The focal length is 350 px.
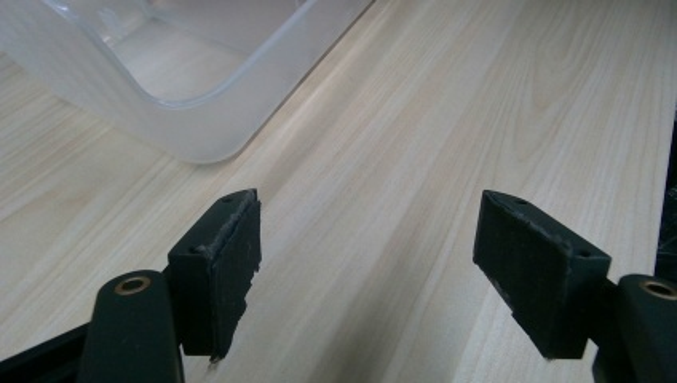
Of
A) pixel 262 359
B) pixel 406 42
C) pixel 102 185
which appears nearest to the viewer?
pixel 262 359

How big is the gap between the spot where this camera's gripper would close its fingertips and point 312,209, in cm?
5.6

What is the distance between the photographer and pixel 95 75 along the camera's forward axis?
0.127 metres

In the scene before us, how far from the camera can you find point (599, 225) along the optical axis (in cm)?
16.2

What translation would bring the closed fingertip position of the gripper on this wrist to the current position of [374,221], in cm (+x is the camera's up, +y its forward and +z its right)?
(-0.6, 4.9, 0.7)

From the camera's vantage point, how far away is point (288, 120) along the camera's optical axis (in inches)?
7.57

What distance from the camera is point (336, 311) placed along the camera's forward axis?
141 millimetres

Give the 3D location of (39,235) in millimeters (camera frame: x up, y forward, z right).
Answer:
(-20, 155, -135)

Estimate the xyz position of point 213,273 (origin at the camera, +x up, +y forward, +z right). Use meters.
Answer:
(-0.015, 0.065, -0.024)

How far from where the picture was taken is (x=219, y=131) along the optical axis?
0.150 m

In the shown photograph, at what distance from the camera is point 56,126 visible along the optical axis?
186 mm

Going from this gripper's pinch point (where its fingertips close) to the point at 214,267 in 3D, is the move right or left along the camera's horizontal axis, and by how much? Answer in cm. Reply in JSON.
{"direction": "left", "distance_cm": 3.3}

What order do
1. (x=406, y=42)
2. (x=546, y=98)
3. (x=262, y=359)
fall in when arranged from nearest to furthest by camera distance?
(x=262, y=359)
(x=546, y=98)
(x=406, y=42)

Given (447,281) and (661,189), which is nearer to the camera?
(447,281)

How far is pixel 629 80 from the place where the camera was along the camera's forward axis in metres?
0.213

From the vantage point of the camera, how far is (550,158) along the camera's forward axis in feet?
0.598

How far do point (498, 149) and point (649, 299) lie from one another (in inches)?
5.30

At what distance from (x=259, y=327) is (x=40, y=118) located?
170 mm

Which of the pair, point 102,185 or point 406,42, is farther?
point 406,42

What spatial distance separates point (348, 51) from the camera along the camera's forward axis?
223 mm

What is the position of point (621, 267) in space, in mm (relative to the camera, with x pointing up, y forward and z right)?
(-33, 152, 125)

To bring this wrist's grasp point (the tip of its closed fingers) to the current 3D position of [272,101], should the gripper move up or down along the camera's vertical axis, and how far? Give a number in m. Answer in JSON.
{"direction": "up", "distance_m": 0.054}

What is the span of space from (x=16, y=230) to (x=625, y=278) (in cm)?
22.0

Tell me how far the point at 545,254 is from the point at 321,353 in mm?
92

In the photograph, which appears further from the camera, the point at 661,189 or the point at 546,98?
the point at 546,98

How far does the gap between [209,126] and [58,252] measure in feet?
0.290

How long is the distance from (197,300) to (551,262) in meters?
0.072
